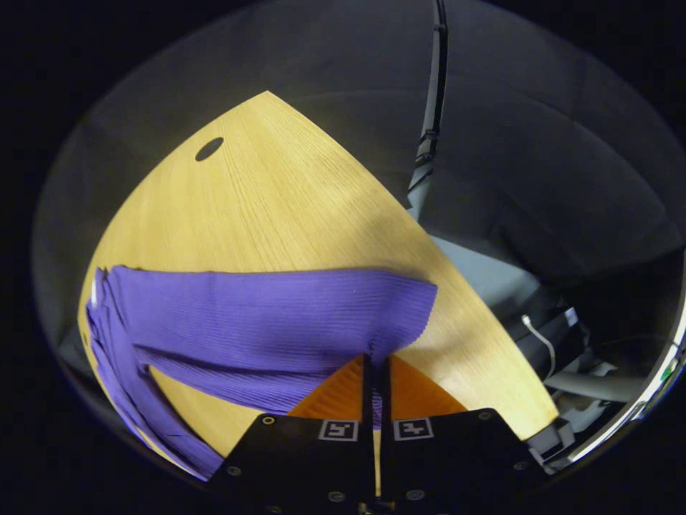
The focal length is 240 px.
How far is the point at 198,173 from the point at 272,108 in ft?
0.516

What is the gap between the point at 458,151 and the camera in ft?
1.711

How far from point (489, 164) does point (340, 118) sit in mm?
405

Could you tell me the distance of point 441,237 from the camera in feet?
2.936

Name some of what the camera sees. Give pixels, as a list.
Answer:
- white cable (544, 340)

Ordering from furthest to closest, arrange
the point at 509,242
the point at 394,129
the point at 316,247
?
the point at 509,242
the point at 394,129
the point at 316,247

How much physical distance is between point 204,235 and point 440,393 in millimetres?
243

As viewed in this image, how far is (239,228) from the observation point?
7.59 inches

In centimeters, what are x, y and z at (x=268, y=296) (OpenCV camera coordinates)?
(-5.6, 3.2, 16.2)

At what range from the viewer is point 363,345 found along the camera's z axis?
0.138m

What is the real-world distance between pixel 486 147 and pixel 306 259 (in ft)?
1.848

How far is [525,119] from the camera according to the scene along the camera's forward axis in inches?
10.60

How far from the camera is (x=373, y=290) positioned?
0.146 meters

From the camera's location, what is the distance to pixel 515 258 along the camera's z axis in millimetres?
675

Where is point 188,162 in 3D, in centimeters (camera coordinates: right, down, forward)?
(-25.4, -17.3, 27.4)

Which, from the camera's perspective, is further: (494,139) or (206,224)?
(494,139)

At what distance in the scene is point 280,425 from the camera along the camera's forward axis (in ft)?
0.201

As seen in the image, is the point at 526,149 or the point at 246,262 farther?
the point at 526,149
